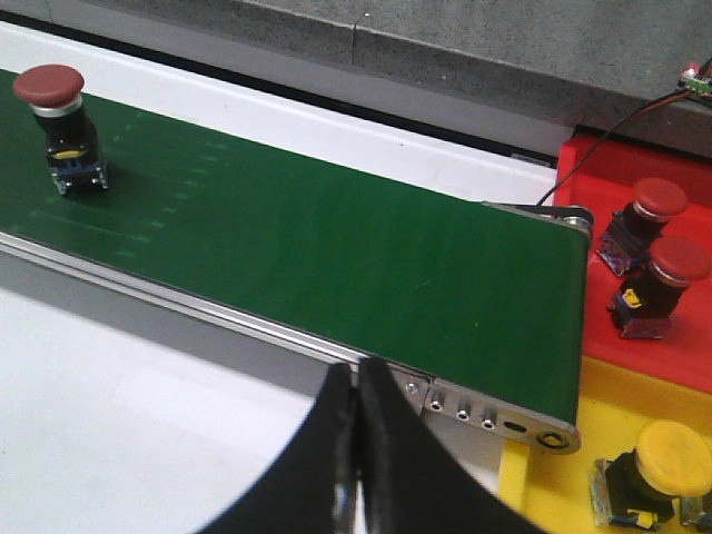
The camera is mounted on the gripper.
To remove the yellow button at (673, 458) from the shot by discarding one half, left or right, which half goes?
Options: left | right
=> right
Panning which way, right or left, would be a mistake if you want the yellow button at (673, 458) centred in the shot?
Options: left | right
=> left
